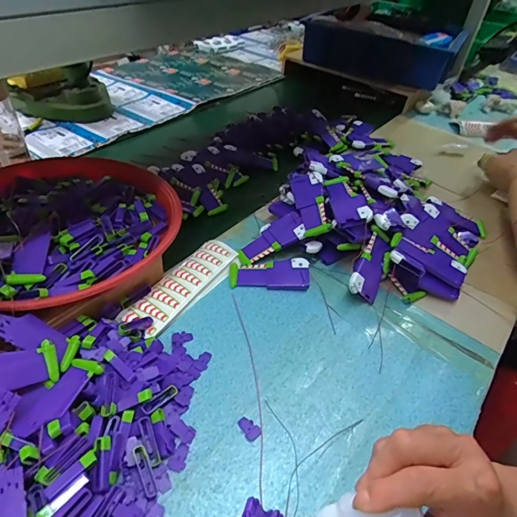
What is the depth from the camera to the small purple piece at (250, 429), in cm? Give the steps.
Edge pixels: (240, 418), (257, 438)
True size parallel to the image plane: about 2.8 cm
Size in pixels = sqrt((257 - 240)^2 + (438 - 418)^2) = 26 px
Focal length: about 390 px
Depth = focal length * true size / size in pixels = 390 * 2.8 / 26 = 42.0 cm
